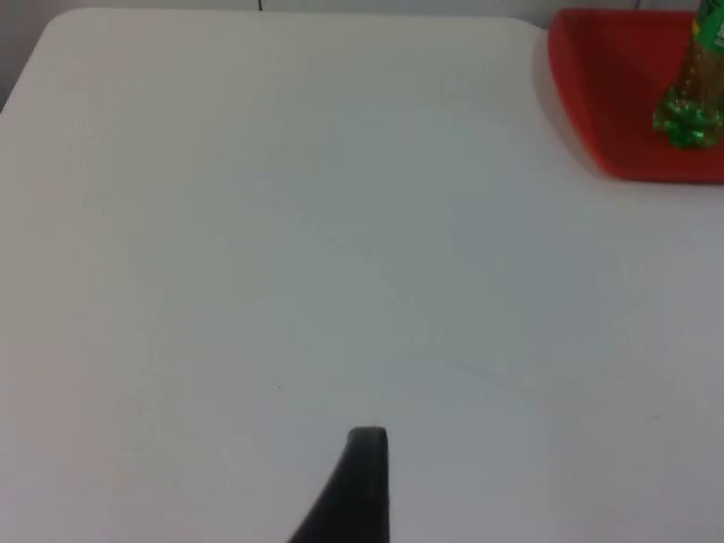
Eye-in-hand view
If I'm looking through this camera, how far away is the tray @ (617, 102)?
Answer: 65.7 cm
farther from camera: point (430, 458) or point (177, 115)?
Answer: Point (177, 115)
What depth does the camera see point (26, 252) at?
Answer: 51.8 cm
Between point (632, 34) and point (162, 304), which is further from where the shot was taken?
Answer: Point (632, 34)
